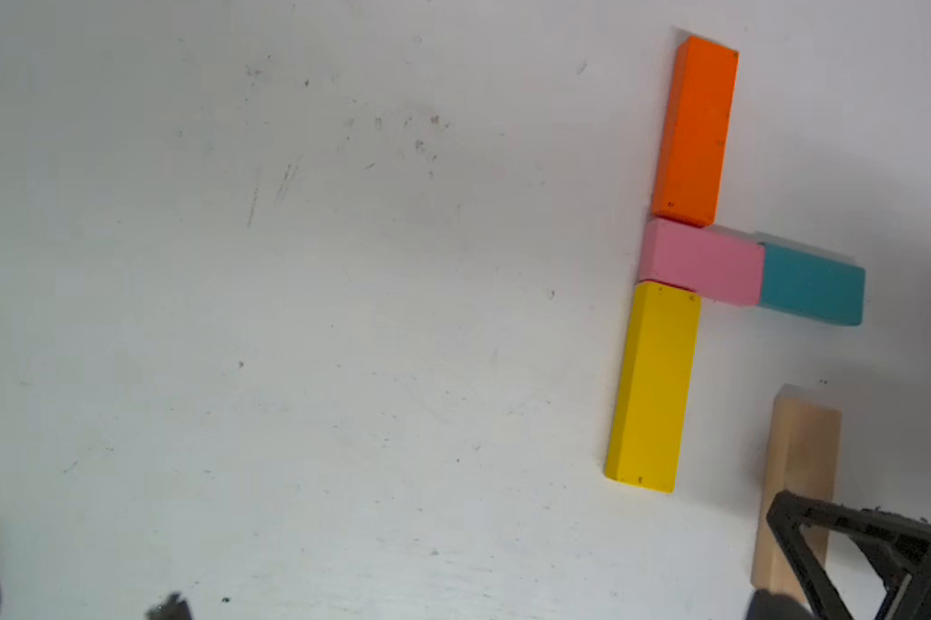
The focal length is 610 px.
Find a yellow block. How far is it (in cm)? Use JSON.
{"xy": [666, 310], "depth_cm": 29.0}
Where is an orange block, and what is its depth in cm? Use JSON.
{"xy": [702, 90], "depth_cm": 30.8}
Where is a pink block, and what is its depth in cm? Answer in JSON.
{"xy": [702, 260], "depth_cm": 29.7}
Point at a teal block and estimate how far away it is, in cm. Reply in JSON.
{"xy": [812, 287], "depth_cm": 30.7}
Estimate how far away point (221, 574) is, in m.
0.254
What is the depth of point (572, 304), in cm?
29.6
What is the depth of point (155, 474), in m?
0.253
